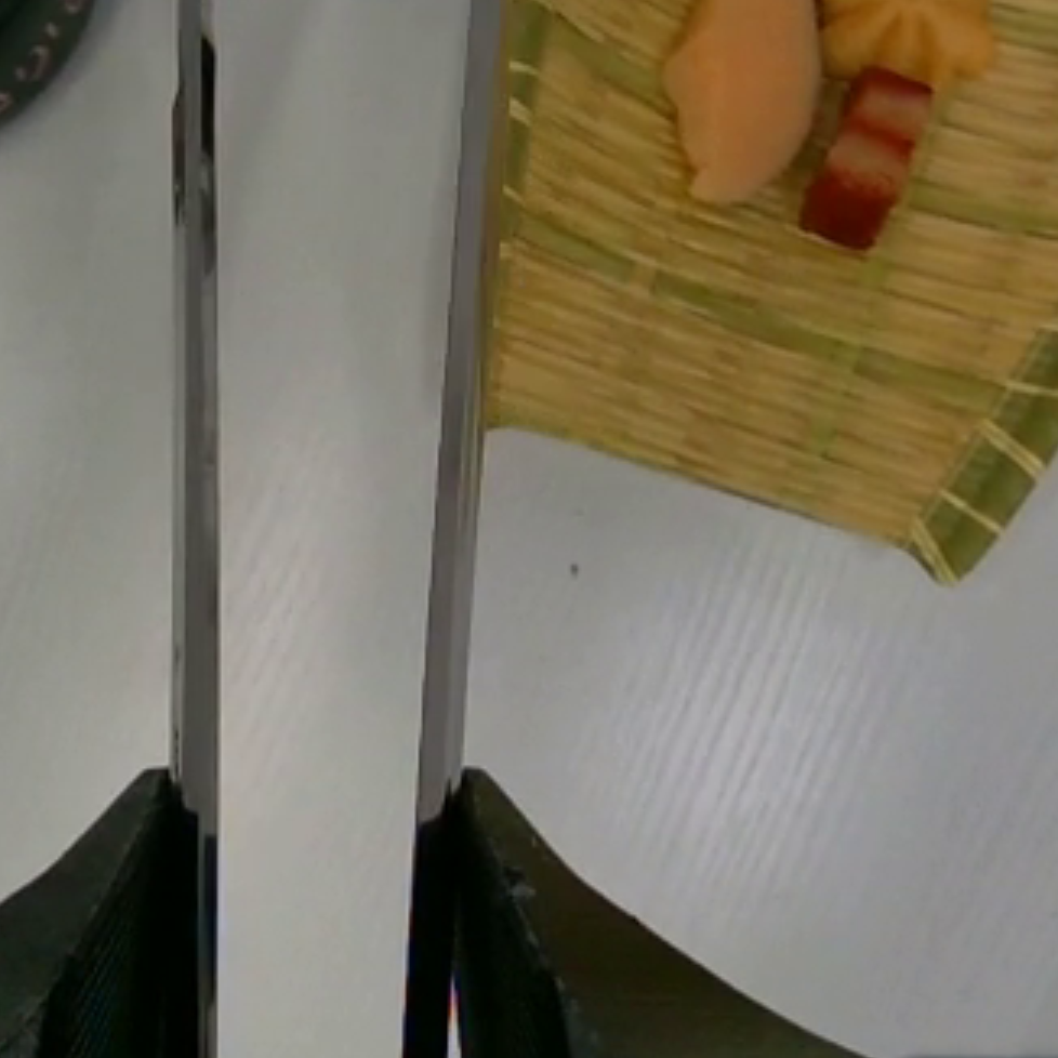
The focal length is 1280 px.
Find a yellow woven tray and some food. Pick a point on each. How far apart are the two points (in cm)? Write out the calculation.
Yellow woven tray: pixel (897, 391), depth ≈ 30.1 cm
Food: pixel (744, 66), depth ≈ 29.7 cm
Difference across the image ≈ 8.4 cm
Depth difference = 30.1 - 29.7 = 0.4 cm
Total distance = sqrt(difference across the image^2 + depth difference^2) = sqrt(8.4^2 + 0.4^2) = 8.4 cm
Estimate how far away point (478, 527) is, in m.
0.33
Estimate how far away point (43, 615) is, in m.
0.34
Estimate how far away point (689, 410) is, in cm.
30.4
